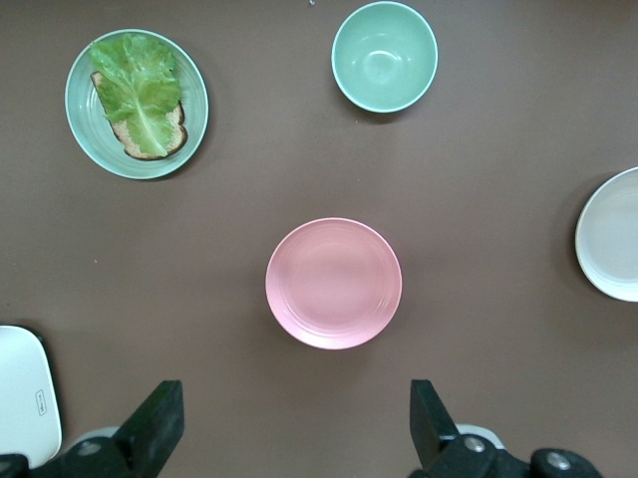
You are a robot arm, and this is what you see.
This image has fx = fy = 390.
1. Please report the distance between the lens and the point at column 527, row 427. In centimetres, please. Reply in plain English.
The range from the camera to the point at column 527, row 427 is 61.2 centimetres.
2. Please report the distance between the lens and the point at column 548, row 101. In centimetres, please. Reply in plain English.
The range from the camera to the point at column 548, row 101 is 54.0 centimetres.
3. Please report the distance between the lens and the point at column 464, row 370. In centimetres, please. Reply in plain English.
The range from the camera to the point at column 464, row 370 is 60.1 centimetres.
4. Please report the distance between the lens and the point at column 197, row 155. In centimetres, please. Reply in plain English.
The range from the camera to the point at column 197, row 155 is 56.3 centimetres.
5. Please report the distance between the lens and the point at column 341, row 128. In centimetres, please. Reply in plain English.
The range from the camera to the point at column 341, row 128 is 55.3 centimetres.
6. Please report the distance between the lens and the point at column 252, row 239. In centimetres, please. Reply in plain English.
The range from the camera to the point at column 252, row 239 is 57.9 centimetres.
